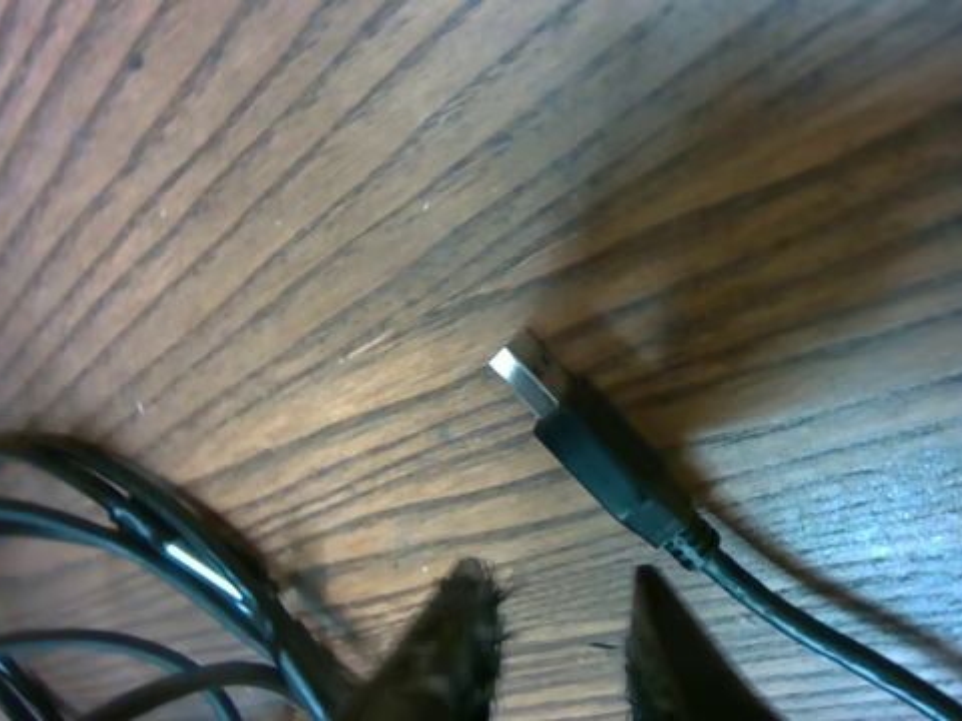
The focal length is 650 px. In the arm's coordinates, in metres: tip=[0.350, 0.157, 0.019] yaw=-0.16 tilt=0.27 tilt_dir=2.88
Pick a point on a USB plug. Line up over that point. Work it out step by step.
USB plug: at (598, 451)
Going straight down, the gripper lands at: (598, 524)
Offset right in the image ≈ 0.000 m
Offset up in the image ≈ 0.014 m
Image right, in the arm's axes = (cos(yaw), sin(yaw)) = (cos(-0.16), sin(-0.16)) = (0.987, -0.159)
Image up, in the arm's axes = (-sin(yaw), cos(yaw)) = (0.159, 0.987)
Move = offset right × image right + offset up × image up = 0.000 × (0.987, -0.159) + 0.014 × (0.159, 0.987) = (0.002, 0.014) m
New position = tip + move = (0.350, 0.157) + (0.002, 0.014) = (0.352, 0.171) m
Length of the move = √(0.002² + 0.014²) = 0.014 m
Lined up before moving (within 0.02 m)? 0.014 < 0.02, so yes
